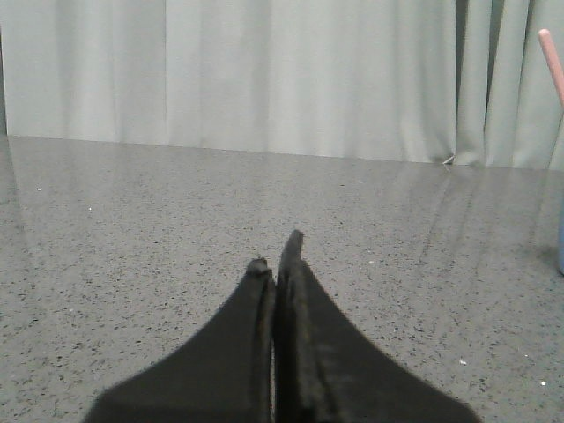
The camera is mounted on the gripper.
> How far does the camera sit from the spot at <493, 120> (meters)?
0.778 meters.
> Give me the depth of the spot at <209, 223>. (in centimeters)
45.6 centimeters.
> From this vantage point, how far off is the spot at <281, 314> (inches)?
4.2 inches.
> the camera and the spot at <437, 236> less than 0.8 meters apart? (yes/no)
Yes.
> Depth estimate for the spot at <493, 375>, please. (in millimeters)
255 millimeters.
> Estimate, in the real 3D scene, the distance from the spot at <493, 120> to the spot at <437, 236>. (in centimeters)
42.2 centimeters.
